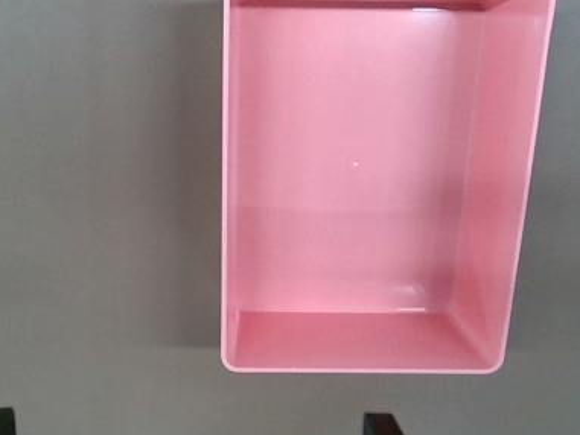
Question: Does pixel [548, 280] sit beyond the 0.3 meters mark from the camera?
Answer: yes

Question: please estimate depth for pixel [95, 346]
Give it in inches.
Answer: 23.2 inches

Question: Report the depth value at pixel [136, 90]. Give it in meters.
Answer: 0.527 meters

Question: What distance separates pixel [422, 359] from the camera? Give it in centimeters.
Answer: 52.7 centimeters

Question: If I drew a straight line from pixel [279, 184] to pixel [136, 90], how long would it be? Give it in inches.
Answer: 6.3 inches

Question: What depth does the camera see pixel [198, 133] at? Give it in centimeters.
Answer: 54.2 centimeters

